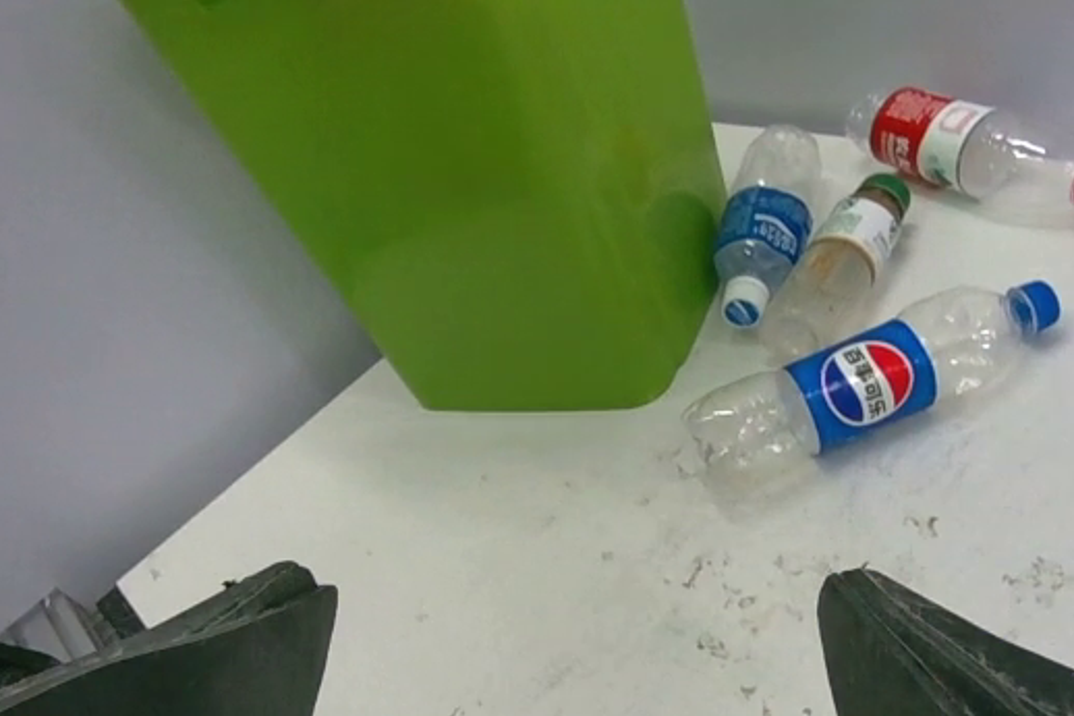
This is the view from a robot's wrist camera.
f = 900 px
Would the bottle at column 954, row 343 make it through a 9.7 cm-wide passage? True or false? true
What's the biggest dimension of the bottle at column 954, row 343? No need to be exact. 23 cm.
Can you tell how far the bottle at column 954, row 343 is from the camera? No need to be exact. It's 52 cm away.
